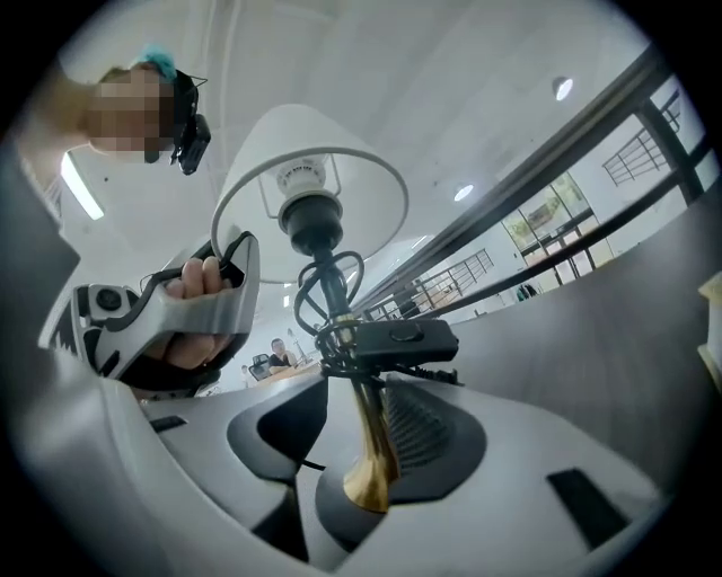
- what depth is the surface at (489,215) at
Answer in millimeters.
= 363
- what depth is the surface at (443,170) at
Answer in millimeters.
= 3347
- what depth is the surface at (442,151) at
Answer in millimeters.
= 2895
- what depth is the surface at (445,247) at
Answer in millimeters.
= 499
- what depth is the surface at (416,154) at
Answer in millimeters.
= 2872
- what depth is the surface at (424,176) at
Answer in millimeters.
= 3383
